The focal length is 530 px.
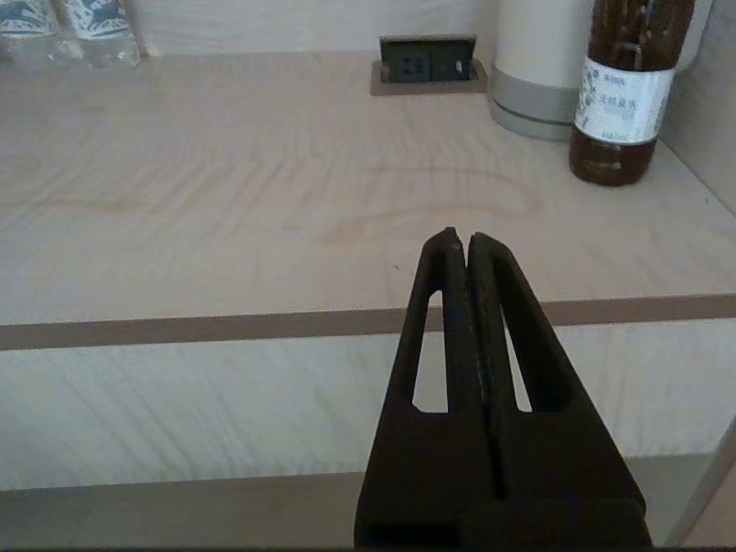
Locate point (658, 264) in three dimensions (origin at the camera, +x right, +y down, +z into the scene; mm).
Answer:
(183, -7, 312)

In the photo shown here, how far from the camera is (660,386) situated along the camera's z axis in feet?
1.091

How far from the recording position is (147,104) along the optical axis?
58.2cm

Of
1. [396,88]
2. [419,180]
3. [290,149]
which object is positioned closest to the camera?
[419,180]

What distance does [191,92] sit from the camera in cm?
60.3

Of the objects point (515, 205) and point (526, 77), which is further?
point (526, 77)

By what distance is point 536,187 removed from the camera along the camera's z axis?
15.48 inches

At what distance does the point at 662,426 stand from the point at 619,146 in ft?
0.672

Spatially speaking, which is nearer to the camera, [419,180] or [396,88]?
[419,180]

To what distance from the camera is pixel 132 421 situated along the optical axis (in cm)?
35.9

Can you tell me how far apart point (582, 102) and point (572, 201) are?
72mm

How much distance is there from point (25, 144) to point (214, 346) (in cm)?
34.0

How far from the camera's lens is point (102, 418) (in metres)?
0.357

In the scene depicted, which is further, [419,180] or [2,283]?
[419,180]

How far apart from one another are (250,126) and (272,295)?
0.839ft

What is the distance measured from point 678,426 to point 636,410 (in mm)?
44

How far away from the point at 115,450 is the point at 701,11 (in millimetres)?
511

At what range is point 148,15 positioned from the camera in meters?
0.683

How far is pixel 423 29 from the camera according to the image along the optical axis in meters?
0.671

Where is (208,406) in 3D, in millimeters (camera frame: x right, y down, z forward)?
(-99, 83, 348)

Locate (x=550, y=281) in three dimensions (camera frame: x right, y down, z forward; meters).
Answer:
(0.111, 0.004, 0.309)

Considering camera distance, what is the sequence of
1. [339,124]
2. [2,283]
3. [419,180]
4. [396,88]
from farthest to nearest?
1. [396,88]
2. [339,124]
3. [419,180]
4. [2,283]

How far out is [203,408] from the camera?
34.9 cm
